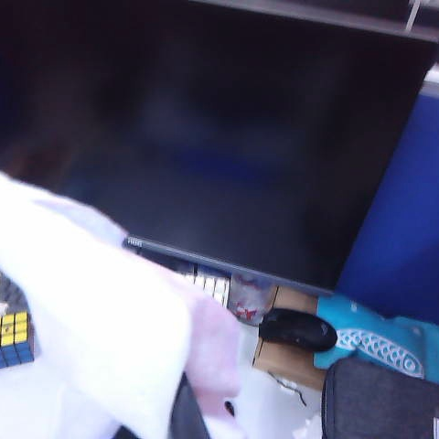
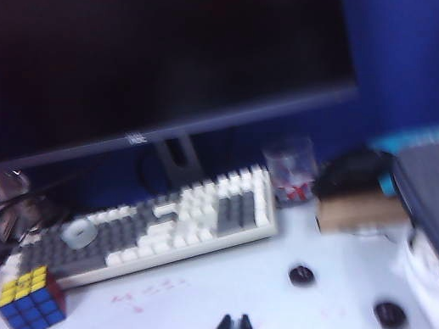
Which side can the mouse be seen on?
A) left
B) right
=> B
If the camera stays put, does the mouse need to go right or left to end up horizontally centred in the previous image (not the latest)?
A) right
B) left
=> B
